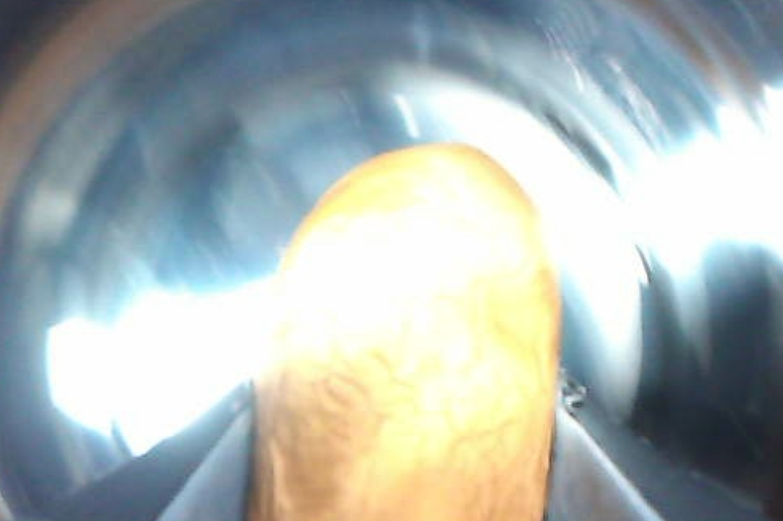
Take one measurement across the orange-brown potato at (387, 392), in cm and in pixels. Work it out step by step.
Physical size ≈ 4.6 cm
Edge pixels: (256, 381), (552, 408)
Size in pixels = √((552 − 256)² + (408 − 381)²) = 297 px
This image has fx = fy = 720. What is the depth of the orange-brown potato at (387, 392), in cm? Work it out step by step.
Distance from the camera = focal length × physical size ÷ size in pixels = 720 × 4.6 ÷ 297 = 11.2 cm
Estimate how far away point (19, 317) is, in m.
0.173
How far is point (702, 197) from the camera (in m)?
0.155
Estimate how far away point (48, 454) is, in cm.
17.3
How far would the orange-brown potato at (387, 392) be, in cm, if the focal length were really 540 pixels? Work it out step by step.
Distance from the camera = focal length × physical size ÷ size in pixels = 540 × 4.6 ÷ 297 = 8.4 cm
